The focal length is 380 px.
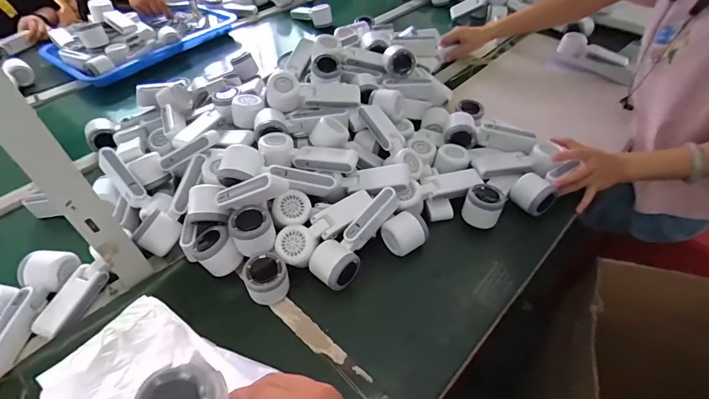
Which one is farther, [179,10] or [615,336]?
[179,10]

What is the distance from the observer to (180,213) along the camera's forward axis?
0.593 meters

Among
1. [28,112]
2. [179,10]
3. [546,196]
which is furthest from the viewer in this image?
[179,10]

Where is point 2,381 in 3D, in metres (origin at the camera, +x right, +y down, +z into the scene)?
(-0.428, 0.222, 0.468)

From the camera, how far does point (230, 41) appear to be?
1192 millimetres

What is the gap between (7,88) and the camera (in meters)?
0.352

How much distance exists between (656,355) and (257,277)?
38.52 inches

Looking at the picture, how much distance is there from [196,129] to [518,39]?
830 mm

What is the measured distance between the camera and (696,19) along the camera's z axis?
0.608 metres

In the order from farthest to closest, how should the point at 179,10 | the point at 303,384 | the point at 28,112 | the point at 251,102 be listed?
the point at 179,10 > the point at 251,102 > the point at 28,112 > the point at 303,384

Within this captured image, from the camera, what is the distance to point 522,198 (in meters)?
0.636

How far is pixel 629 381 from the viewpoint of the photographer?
3.335 feet

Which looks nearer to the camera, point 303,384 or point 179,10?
point 303,384

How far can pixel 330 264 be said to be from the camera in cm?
54.2

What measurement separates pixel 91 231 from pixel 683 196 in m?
0.962

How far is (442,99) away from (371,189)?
34.3cm

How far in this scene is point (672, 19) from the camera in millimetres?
665

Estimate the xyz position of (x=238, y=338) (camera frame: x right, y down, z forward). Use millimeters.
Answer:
(-158, 189, 522)

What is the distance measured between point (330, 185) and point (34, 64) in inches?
42.42

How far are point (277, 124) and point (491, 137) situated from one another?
39.1cm

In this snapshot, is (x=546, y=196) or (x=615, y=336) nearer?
(x=546, y=196)

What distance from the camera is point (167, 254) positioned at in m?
0.586

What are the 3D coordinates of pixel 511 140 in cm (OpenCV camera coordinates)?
(28.6, -10.8, 70.1)
